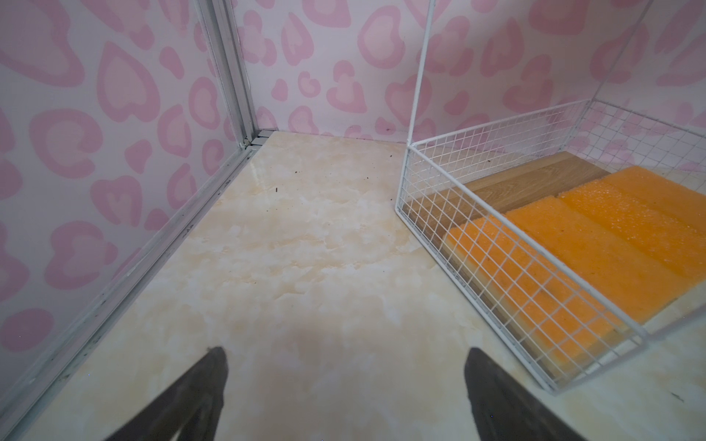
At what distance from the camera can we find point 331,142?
422 millimetres

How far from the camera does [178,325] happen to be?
0.672 feet

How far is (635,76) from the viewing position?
1.107ft

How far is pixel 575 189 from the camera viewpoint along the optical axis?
27.3 cm

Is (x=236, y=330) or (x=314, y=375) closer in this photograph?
(x=314, y=375)

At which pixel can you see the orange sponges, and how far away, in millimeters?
[573,248], 215 millimeters

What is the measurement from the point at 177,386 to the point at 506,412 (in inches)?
3.79

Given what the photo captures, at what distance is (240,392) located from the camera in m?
0.172

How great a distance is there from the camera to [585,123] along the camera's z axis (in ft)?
1.245

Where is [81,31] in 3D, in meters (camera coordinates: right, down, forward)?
(-0.246, -0.165, 0.230)

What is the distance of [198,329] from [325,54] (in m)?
0.388

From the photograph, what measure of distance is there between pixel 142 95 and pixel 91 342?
251mm

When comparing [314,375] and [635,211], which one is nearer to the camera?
[314,375]

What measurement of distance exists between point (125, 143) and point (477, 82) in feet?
1.557

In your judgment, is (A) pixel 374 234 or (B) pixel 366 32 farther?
(B) pixel 366 32

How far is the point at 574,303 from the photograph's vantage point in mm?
180

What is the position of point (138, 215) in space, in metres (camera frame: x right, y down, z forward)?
(-0.255, -0.005, 0.306)

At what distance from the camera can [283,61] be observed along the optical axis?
1.332 ft
